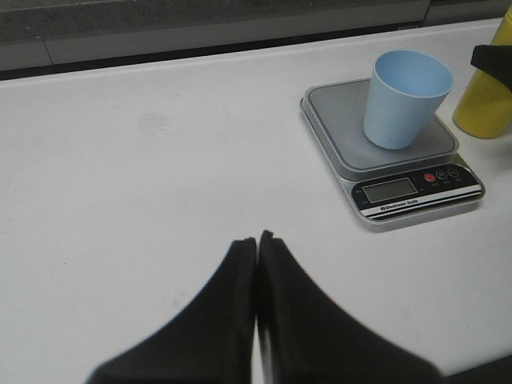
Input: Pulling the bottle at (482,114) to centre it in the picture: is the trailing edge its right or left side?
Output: right
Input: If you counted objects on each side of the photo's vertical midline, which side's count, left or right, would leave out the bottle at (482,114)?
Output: left
